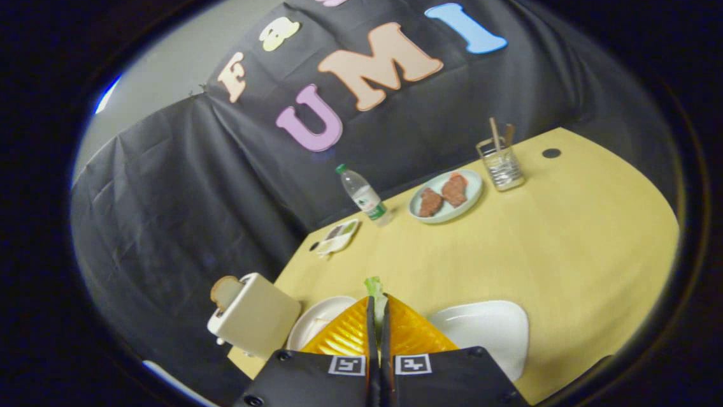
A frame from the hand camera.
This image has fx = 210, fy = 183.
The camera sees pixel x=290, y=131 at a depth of 0.937 metres.
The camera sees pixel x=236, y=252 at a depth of 0.877 metres.
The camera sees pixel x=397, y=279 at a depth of 0.393 metres.
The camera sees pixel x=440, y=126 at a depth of 0.685 metres.
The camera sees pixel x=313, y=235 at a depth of 0.966 metres.
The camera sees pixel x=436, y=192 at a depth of 0.590 metres.
